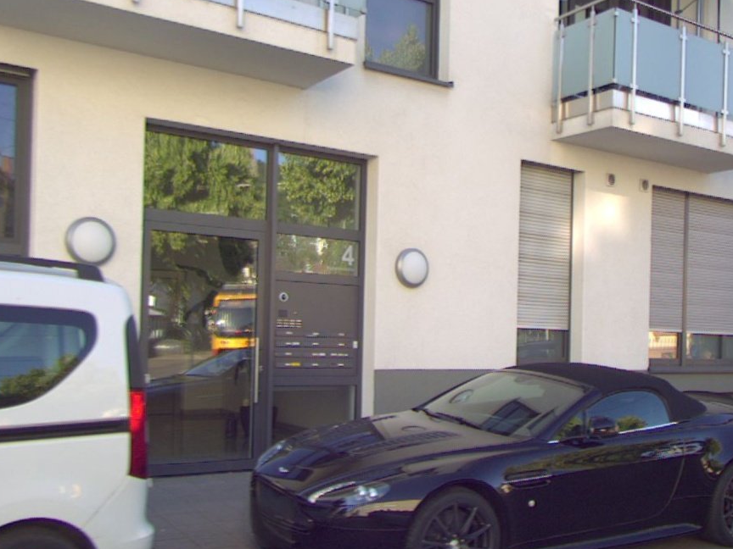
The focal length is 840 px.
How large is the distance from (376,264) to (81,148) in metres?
3.04

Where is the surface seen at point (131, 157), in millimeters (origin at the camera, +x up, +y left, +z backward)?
(962, 2011, -7363)

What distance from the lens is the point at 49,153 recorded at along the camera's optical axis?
707cm

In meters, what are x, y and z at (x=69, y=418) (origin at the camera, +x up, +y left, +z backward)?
(-0.65, 1.39, -3.97)

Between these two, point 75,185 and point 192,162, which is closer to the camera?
point 75,185

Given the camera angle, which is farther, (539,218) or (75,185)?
(539,218)

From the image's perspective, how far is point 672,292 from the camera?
37.9 ft

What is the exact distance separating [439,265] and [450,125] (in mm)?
1495

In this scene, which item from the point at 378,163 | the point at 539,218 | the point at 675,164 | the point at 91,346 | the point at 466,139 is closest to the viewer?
the point at 91,346

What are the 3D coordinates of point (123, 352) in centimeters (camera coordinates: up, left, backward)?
(-37, 118, -412)

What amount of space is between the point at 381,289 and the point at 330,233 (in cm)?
218

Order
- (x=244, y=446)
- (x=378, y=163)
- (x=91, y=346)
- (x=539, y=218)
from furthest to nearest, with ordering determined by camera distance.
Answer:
(x=539, y=218), (x=378, y=163), (x=244, y=446), (x=91, y=346)

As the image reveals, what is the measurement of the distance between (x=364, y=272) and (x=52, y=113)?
10.7 ft

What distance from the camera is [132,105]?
746 cm

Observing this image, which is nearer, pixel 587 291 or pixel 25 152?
pixel 25 152

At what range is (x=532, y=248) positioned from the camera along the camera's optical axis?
10119 mm

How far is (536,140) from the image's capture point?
995cm

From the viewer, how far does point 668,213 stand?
11578mm

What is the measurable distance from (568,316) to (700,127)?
275 centimetres

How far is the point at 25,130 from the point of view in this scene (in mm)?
7064

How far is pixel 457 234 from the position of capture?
931 centimetres

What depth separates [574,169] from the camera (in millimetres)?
10389

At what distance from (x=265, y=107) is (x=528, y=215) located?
3643 millimetres
